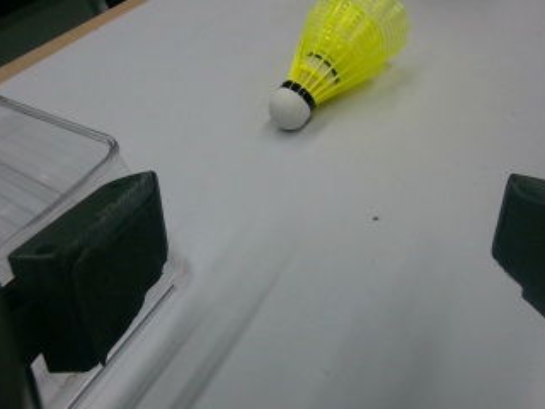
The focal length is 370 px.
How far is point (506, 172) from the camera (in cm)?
19.8
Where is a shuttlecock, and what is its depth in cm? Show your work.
Location: (355, 34)
Edge pixels: (303, 28), (358, 83)
Apparent span = √((358 - 303)² + (83 - 28)²) = 78 px
Real span ≈ 5.0 cm
Depth = focal length · real span / apparent span = 370 · 5.0 / 78 = 23.7 cm
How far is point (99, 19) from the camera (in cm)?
48.7
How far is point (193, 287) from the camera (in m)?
0.177
